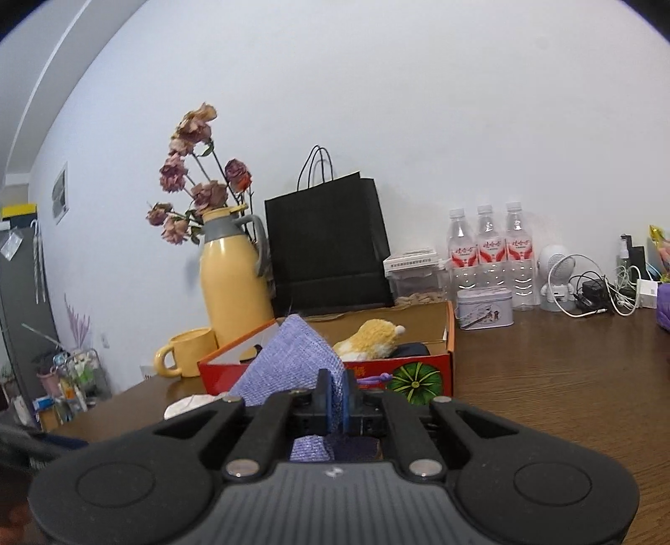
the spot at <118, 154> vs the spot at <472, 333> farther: the spot at <118, 154>
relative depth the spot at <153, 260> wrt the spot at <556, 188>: 53 cm
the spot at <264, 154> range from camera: 76 cm
